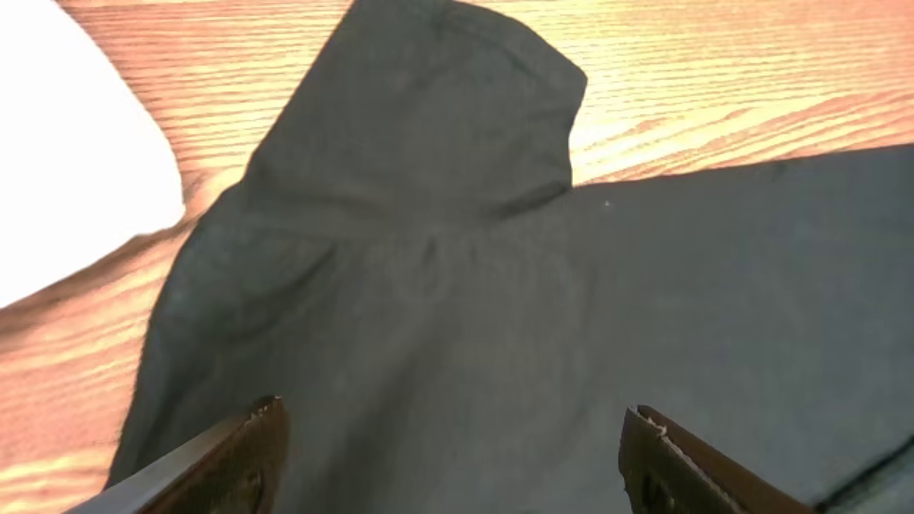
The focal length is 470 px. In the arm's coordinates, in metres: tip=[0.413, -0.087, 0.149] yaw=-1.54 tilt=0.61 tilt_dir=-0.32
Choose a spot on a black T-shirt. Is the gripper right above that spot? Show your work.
Black T-shirt: pixel (461, 301)
Where the gripper would land: (388, 353)
Error right in the picture ≈ 0.040 m
Error up in the picture ≈ 0.028 m
Picture right, in the arm's axes = (cos(yaw), sin(yaw)) = (cos(-1.54), sin(-1.54)) = (0.031, -1.000)
Picture up, in the arm's axes = (-sin(yaw), cos(yaw)) = (1.000, 0.031)
Move = error right × picture right + error up × picture up = 0.040 × (0.031, -1.000) + 0.028 × (1.000, 0.031) = (0.029, -0.039) m
Goal = tip + move = (0.413, -0.087) + (0.029, -0.039) = (0.442, -0.126) m
Distance to move = √(0.029² + (-0.039)²) = 0.049 m
Lined up (within 0.02 m)? 0.049 ≥ 0.02, so no
